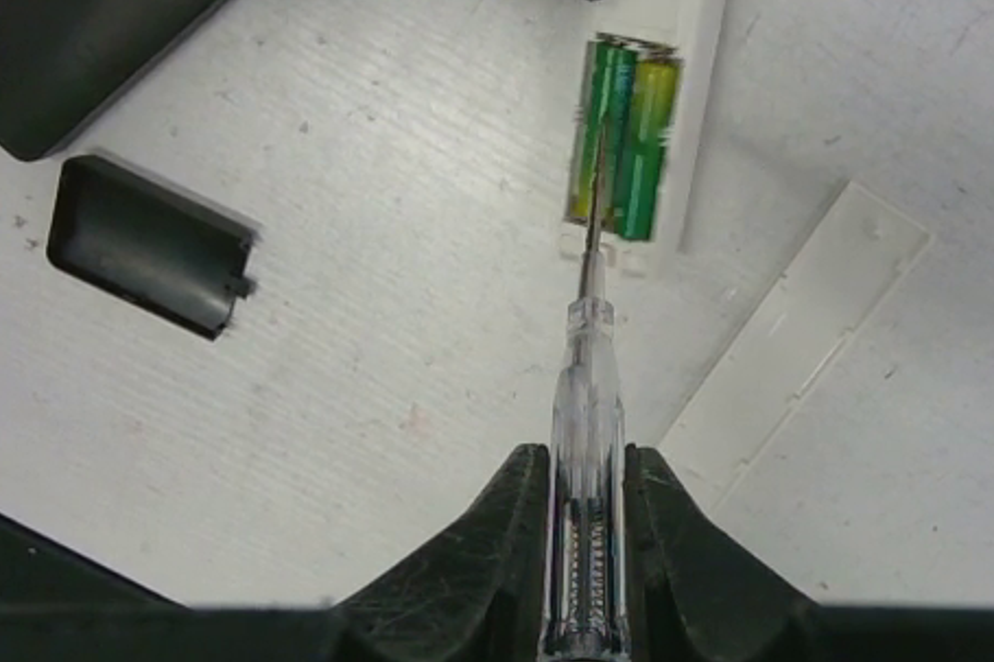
For the slowest grab of the black remote, should the gripper parked at the right or left edge of the picture be used?
Answer:
right
Which side edge of the image, right or left, would the white cover @ (802, 346) reach if pushed sideways along the longest route out?
Answer:
left
Moving the black cover @ (147, 247) which way, left or right, would make it less off-centre in the picture?
Answer:
right
